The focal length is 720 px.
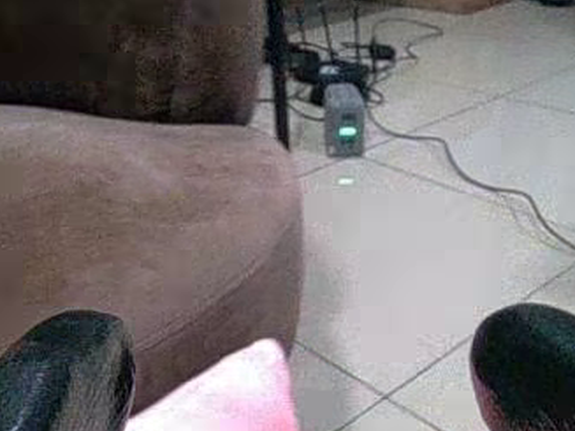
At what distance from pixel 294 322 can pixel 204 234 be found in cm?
16.5

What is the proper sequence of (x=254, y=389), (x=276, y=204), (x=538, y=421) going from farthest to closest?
(x=276, y=204) → (x=254, y=389) → (x=538, y=421)

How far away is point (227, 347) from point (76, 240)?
0.411ft

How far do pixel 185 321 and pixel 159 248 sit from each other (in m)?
0.05

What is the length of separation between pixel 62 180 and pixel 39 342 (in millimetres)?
438

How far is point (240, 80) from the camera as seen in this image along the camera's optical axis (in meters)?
0.69

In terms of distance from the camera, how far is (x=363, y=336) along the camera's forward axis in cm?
100.4

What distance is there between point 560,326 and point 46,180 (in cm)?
45.8

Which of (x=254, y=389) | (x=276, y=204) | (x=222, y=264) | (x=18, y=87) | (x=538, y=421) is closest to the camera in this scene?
(x=538, y=421)

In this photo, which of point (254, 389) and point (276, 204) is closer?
point (254, 389)

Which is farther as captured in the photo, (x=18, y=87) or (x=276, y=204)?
(x=18, y=87)

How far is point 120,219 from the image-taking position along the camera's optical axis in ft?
1.55

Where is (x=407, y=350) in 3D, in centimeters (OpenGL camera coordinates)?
(16.1, -18.5, -97.1)

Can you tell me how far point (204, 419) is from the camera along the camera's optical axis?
37.9cm

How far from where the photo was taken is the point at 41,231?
1.455 feet

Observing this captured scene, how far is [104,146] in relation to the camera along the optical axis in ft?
1.87

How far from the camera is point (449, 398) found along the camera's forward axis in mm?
881

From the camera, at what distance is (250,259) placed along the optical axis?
0.51 metres

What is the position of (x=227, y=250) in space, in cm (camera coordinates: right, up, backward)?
(-4.2, -2.5, -49.7)

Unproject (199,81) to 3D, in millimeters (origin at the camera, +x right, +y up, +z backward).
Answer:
(-82, 122, -672)

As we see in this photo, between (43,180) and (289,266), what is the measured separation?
0.654ft

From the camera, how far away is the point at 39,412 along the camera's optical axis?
0.07m

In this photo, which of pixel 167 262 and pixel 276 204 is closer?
pixel 167 262
